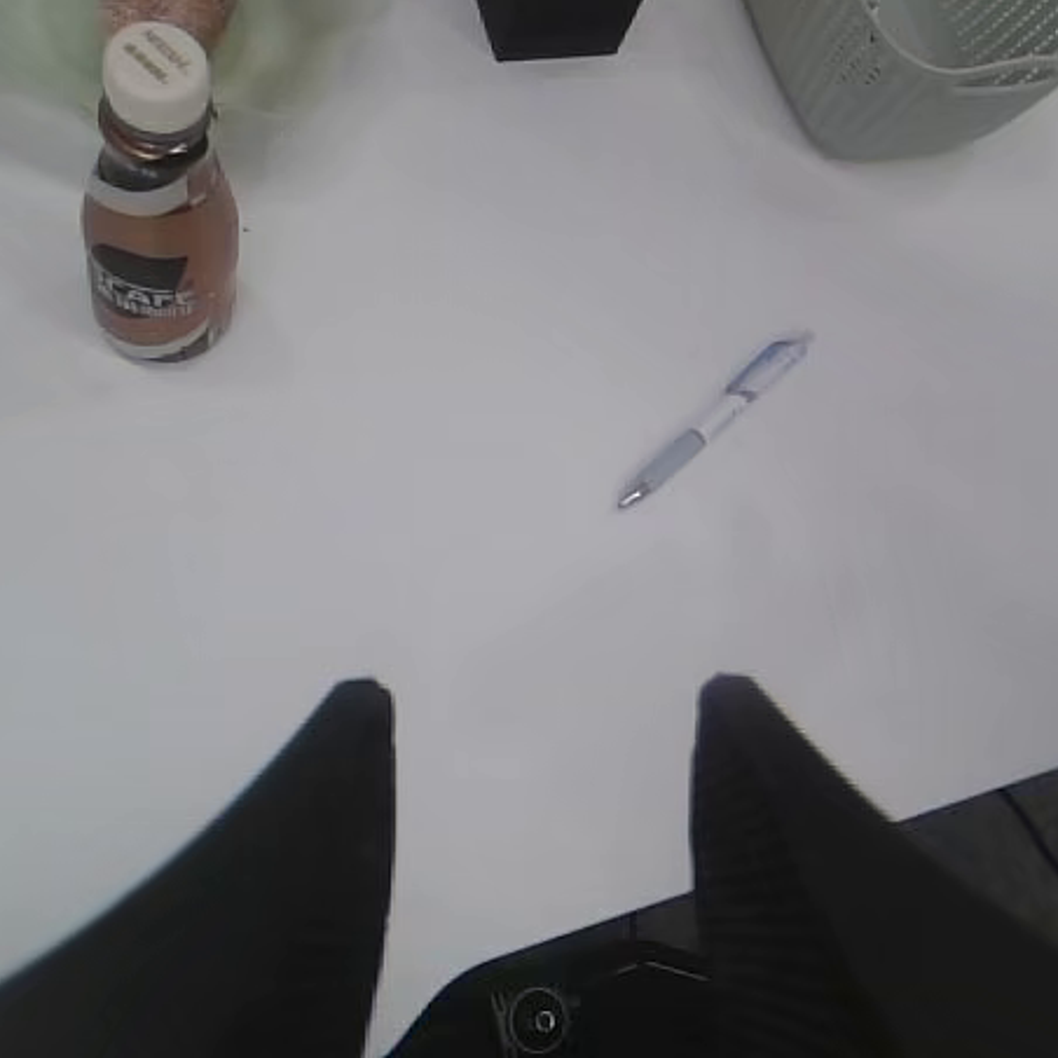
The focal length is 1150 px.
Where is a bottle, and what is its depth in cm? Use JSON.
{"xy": [157, 209], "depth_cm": 40.4}
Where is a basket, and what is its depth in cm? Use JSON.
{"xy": [864, 10], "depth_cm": 56.1}
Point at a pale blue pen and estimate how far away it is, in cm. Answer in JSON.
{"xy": [766, 368], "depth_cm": 57.4}
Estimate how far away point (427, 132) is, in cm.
58.1
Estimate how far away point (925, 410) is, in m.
0.601
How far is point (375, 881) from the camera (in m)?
0.107
